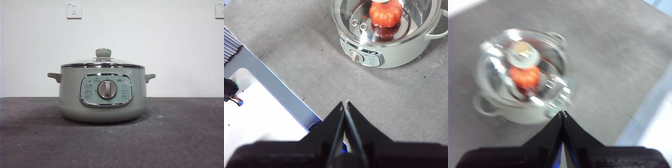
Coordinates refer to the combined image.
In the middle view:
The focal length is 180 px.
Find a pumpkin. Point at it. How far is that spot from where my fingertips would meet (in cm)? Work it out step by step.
Where the fingertips would meet: at (344, 105), depth ≈ 13.4 cm
Pumpkin: at (386, 12), depth ≈ 43.2 cm
Ahead = object depth - fingertip depth = 43.2 - 13.4 = 29.8 cm
Right of the fingertips ≈ 9.9 cm
Down from the fingertips ≈ -16.6 cm
Distance = √(ahead² + right² + down²) = √(29.8² + 9.9² + (-16.6)²) = 35.5 cm
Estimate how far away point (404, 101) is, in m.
0.450
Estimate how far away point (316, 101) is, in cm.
49.8
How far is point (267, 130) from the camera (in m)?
0.493
